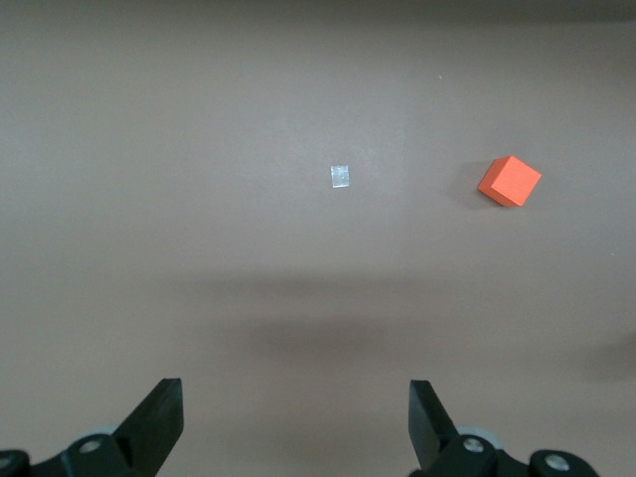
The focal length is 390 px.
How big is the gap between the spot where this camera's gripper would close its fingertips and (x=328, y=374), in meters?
0.436

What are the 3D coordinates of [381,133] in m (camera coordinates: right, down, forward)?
(0.085, -0.154, 0.544)

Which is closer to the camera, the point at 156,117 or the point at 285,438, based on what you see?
the point at 156,117

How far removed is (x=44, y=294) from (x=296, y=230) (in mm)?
391

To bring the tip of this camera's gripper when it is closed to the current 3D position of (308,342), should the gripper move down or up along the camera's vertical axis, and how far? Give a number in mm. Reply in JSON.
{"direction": "down", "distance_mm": 86}

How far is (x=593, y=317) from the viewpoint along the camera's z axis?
0.565m

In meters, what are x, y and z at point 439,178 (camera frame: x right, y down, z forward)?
(0.169, -0.092, 0.549)

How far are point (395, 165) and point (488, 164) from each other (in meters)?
0.133

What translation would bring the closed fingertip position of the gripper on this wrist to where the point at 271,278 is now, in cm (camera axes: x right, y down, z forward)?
(-6.2, -1.0, 40.1)

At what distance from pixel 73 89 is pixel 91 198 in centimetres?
15.4

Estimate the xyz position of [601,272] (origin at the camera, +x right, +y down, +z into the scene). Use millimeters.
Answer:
(410, 44, 558)

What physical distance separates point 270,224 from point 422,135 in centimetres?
25.0

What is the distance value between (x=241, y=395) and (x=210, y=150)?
366 mm

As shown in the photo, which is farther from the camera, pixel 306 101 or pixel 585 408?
pixel 585 408

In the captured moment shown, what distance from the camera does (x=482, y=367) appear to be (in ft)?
1.884

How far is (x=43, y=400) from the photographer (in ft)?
1.926

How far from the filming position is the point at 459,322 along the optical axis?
1.864 ft

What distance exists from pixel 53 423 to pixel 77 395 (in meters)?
0.061

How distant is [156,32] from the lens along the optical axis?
533 mm

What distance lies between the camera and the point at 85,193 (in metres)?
0.555

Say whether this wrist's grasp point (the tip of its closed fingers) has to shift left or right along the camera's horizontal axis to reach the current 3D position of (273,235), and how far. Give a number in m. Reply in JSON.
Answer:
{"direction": "left", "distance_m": 0.058}

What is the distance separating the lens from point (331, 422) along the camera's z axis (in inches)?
23.05

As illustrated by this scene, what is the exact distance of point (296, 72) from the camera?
0.537 meters

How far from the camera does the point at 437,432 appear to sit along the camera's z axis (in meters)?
0.115
